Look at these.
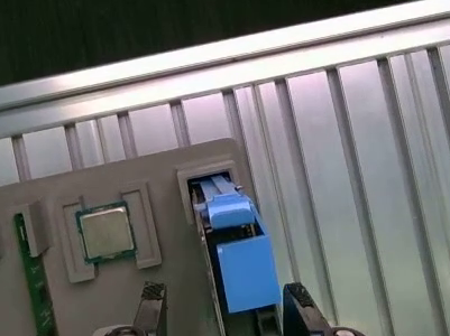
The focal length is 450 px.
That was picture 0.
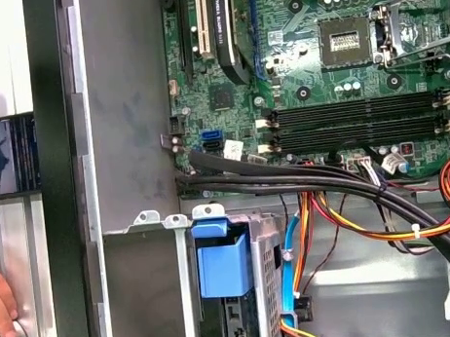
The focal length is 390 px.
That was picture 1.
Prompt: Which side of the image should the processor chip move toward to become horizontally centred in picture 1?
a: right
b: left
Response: b: left

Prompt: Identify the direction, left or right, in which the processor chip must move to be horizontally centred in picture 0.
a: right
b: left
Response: a: right

